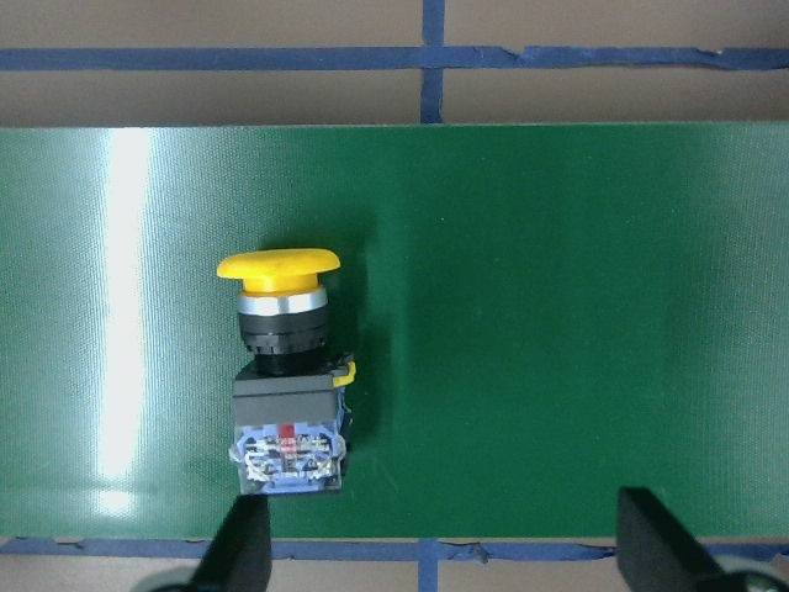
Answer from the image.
How far must the arm move sideways so the gripper is aligned with the yellow-capped button at pixel (286, 371) in centimetres? Don't use digits.
Left five centimetres
Checking: how far is the yellow-capped button at pixel (286, 371) from my camera right now in centimetres? Don't use digits.
Eighteen centimetres
